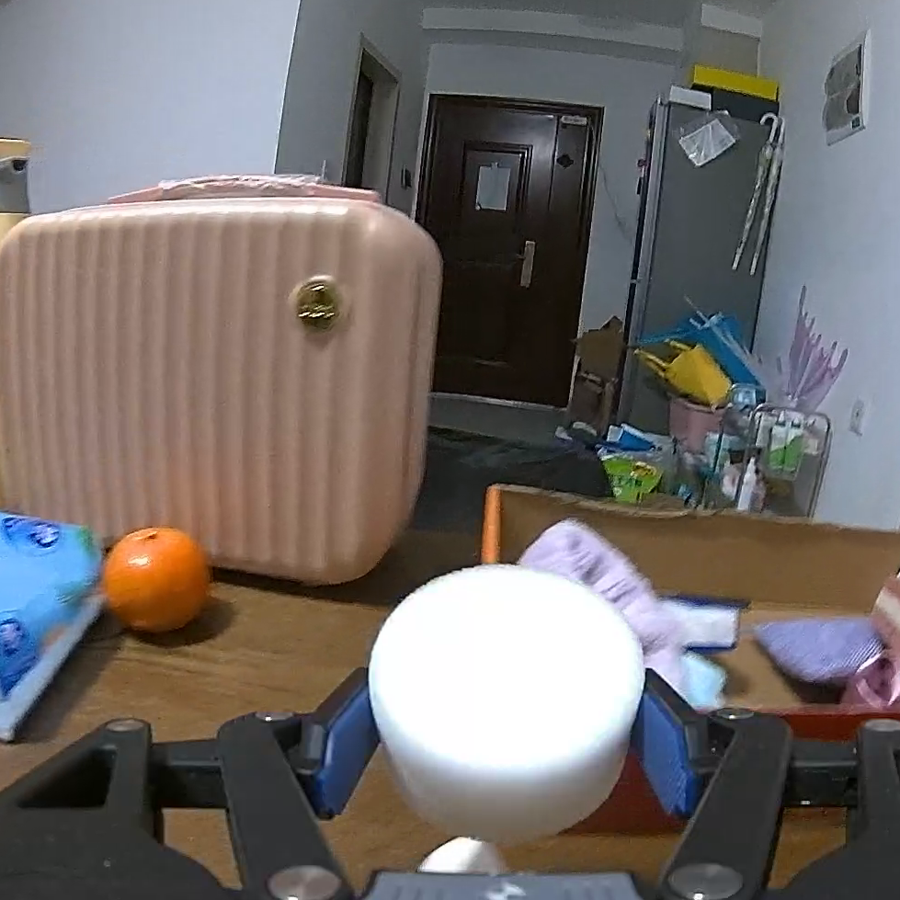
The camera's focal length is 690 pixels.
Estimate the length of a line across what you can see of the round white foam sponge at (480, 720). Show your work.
Real size ≈ 5.3 cm
Edges: (385, 750), (644, 669)
Apparent size = √((644 - 385)² + (750 - 669)²) = 271 px
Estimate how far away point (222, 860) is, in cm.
21.8
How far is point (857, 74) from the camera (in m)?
1.61
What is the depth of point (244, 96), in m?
2.18
